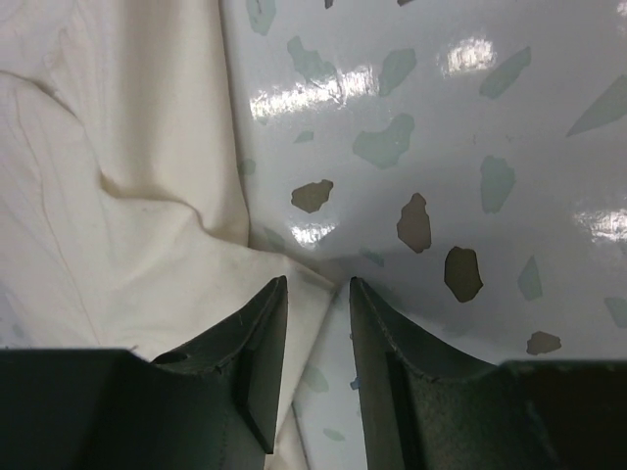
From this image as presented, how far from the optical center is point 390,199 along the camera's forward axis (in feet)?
0.434

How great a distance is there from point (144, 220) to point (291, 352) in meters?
0.089

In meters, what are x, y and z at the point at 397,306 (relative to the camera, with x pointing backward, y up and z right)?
(-0.147, -0.025, 0.029)

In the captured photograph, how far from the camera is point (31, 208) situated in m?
0.243

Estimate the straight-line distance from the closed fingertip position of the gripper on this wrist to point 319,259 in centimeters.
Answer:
1.2

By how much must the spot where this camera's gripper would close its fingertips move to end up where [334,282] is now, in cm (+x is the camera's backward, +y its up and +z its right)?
(-0.7, 0.1, 0.7)

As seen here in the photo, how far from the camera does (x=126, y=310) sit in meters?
0.218

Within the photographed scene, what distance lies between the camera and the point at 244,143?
151 millimetres

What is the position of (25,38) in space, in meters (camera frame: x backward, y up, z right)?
(-0.186, 0.099, -0.144)

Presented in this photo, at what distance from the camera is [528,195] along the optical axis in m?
0.112

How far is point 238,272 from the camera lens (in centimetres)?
16.5

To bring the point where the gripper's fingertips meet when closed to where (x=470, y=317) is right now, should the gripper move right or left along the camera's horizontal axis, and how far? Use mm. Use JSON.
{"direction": "right", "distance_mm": 54}

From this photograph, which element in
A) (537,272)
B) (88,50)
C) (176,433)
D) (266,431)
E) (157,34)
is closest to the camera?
(176,433)

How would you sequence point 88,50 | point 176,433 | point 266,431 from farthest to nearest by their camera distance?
point 88,50, point 266,431, point 176,433

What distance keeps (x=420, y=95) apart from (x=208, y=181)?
9.0 cm

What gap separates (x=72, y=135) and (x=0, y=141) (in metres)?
0.073

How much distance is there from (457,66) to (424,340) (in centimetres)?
7.7

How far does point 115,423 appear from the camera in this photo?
0.034 m

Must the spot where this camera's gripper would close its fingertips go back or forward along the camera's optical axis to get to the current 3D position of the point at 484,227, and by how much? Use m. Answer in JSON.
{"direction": "back", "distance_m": 0.028}

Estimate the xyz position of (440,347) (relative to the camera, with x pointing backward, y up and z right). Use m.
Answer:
(-0.082, -0.023, 0.025)

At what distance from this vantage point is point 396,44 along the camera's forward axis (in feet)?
0.372

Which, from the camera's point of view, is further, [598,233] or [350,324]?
[350,324]

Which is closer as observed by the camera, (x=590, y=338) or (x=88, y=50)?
(x=590, y=338)

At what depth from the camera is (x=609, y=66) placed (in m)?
0.094

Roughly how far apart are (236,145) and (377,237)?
67mm

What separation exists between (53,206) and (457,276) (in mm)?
233
